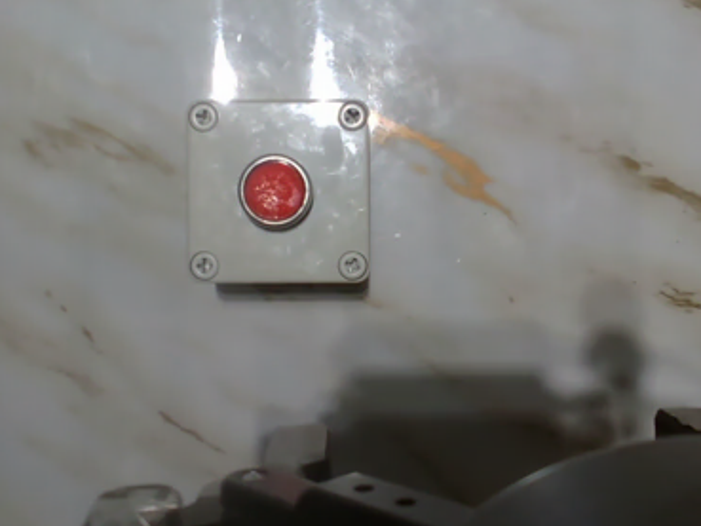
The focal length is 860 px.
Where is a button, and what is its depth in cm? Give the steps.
Position in the image: (276, 187)
Edge pixels: (275, 156), (275, 228)
Size in the image = 228 - 156 = 72 px
Actual size ≈ 2.8 cm
Distance from the camera = focal length * actual size / size in the image = 860 * 2.8 / 72 = 33.4 cm
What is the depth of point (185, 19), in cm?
42.5
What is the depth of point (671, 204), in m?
0.426
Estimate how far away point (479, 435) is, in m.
0.429
